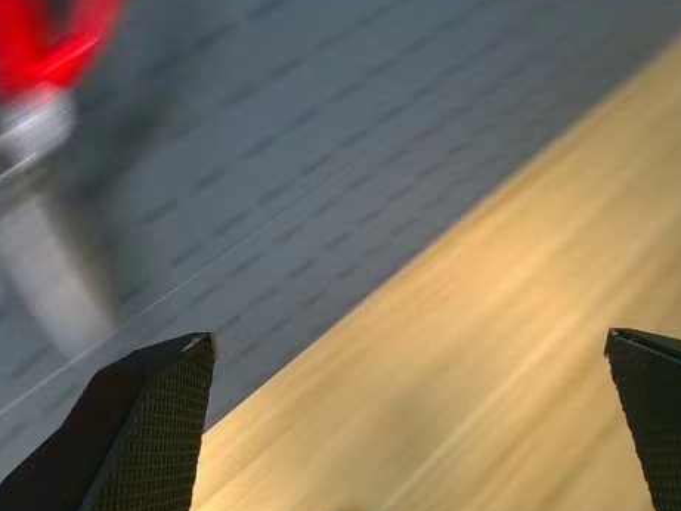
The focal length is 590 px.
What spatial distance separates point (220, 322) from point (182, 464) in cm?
28.1

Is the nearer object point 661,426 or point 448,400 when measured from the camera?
point 661,426

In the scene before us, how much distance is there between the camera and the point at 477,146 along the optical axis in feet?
1.493

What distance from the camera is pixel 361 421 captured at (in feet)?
1.126

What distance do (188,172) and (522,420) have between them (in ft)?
0.731

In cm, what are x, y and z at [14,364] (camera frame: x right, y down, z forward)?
(-15.5, 5.2, 28.1)

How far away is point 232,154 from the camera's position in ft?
0.992

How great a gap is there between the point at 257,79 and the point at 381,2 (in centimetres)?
8.1

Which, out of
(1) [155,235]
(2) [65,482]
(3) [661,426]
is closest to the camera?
(2) [65,482]

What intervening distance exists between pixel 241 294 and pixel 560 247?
0.218 m

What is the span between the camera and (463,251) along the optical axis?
0.418 metres

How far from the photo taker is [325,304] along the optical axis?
41.1 centimetres

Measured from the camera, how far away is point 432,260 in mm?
419

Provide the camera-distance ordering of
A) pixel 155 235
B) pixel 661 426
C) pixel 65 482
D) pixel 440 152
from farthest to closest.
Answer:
pixel 440 152, pixel 155 235, pixel 661 426, pixel 65 482

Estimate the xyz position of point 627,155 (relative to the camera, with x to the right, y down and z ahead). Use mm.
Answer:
(222, -77, 447)

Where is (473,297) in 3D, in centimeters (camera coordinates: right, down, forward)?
(8.9, 2.8, 38.9)

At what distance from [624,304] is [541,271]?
0.057m

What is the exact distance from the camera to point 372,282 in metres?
0.411

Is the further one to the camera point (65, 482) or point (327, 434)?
point (327, 434)

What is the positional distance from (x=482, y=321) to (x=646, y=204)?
0.153 m

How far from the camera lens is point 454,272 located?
0.407m

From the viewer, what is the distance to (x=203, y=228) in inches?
12.40

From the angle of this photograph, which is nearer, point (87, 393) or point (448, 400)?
point (87, 393)
